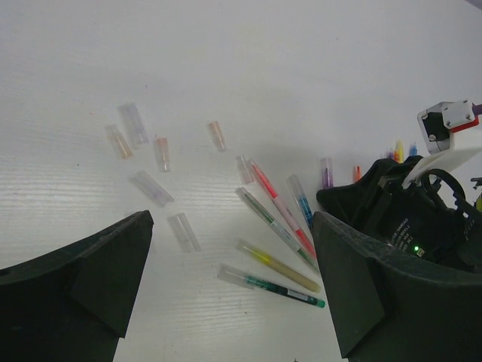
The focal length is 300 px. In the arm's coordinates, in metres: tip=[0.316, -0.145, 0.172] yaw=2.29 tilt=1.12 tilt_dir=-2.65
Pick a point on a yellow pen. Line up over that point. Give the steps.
Yellow pen: pixel (245, 246)
Going straight down, the gripper lands at: (168, 228)
Gap right in the image ≈ 0.084 m
Gap up in the image ≈ -0.019 m
Image right, in the arm's axes = (cos(yaw), sin(yaw)) = (cos(2.29), sin(2.29)) = (-0.659, 0.752)
Image up, in the arm's axes = (-sin(yaw), cos(yaw)) = (-0.752, -0.659)
Move = gap right · image right + gap up · image up = 0.084 · (-0.659, 0.752) + (-0.019) · (-0.752, -0.659) = (-0.041, 0.076) m
New position = tip + move = (0.316, -0.145) + (-0.041, 0.076) = (0.275, -0.069) m
Distance to move = √((-0.041)² + 0.076²) = 0.086 m
Lined up before the move (within 0.02 m)? 0.086 ≥ 0.02, so no
